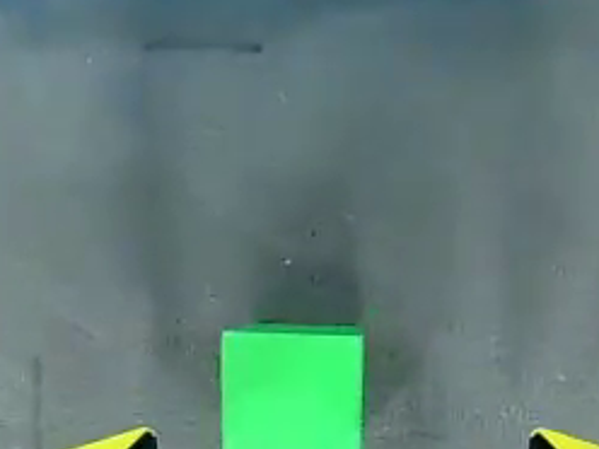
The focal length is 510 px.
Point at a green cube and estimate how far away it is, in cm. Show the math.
Position in the image: (288, 377)
Endpoints: (223, 400), (361, 400)
Size in the image = 361 - 223 = 138 px
Real size: about 2.7 cm
Distance from the camera = focal length * real size / size in the image = 510 * 2.7 / 138 = 10.0 cm
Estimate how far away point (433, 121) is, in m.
0.13
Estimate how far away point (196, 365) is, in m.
0.13
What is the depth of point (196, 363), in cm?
12.6
